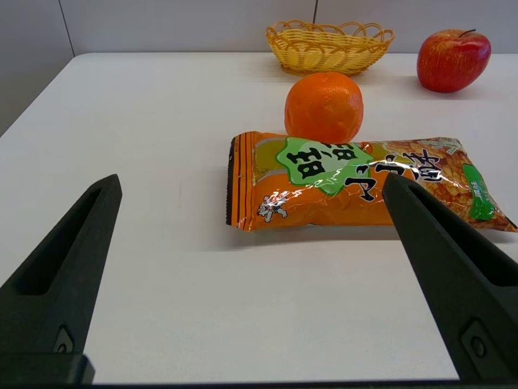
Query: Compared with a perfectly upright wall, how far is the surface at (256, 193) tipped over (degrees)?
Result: 56
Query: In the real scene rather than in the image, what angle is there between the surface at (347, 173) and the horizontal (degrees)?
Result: 21
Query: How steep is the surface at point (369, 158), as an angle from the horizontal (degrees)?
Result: 2
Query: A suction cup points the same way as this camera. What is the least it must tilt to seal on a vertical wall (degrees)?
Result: 40
